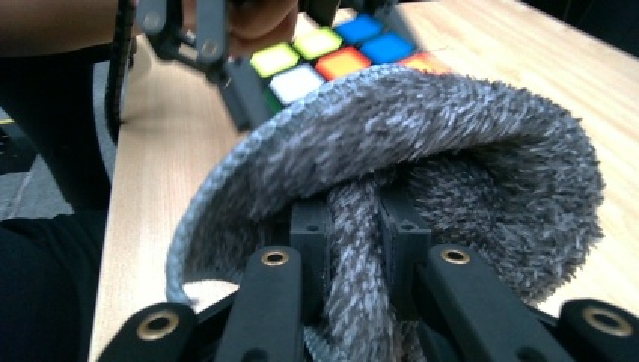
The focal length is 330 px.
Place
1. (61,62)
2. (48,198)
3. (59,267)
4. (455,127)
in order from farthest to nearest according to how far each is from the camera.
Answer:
1. (48,198)
2. (61,62)
3. (59,267)
4. (455,127)

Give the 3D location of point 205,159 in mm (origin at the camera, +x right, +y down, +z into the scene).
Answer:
(-92, -18, 266)

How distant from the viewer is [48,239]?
26.3 cm

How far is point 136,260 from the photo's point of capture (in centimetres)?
20.4

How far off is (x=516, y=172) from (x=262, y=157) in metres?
0.069

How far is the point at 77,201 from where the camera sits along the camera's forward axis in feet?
1.453

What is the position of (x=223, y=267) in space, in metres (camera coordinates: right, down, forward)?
(-0.024, 0.022, 0.082)

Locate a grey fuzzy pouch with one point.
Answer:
(422, 159)

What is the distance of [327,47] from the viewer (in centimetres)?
12.4

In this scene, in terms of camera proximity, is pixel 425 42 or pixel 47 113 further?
pixel 425 42

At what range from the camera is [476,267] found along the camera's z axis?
0.063m

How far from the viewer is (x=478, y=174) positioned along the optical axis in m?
0.095

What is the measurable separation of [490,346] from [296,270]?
1.33 inches

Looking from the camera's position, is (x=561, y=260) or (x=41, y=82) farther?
(x=41, y=82)

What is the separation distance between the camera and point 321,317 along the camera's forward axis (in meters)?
0.073

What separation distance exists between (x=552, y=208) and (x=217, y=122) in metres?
0.268

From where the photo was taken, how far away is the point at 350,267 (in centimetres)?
7.6

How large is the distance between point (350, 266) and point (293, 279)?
2.0cm
